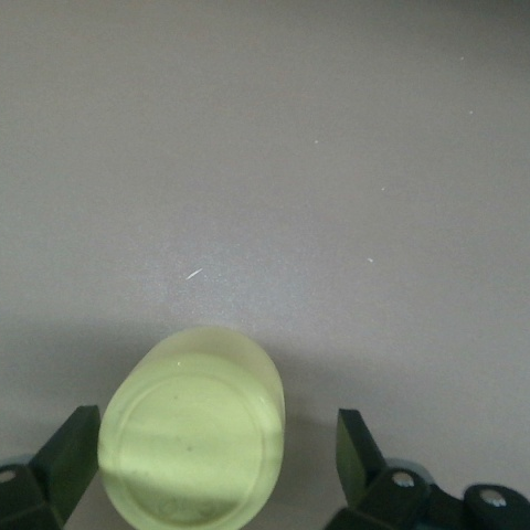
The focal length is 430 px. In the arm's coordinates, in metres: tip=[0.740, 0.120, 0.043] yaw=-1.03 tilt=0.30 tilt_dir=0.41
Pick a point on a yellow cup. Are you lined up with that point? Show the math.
Yellow cup: pixel (193, 424)
Going straight down, the gripper lands at: (223, 422)
Offset right in the image: about -0.008 m
Offset up in the image: about 0.006 m
Image right, in the arm's axes = (cos(yaw), sin(yaw)) = (cos(-1.03), sin(-1.03)) = (0.515, -0.857)
Image up, in the arm's axes = (-sin(yaw), cos(yaw)) = (0.857, 0.515)
Move = offset right * image right + offset up * image up = -0.008 * (0.515, -0.857) + 0.006 * (0.857, 0.515) = (0.001, 0.010) m
Target = tip + move = (0.740, 0.120) + (0.001, 0.010) = (0.741, 0.130) m
Distance to move = sqrt(0.001^2 + 0.010^2) = 0.010 m
Lined up (within 0.02 m)? 0.010 < 0.02, so yes
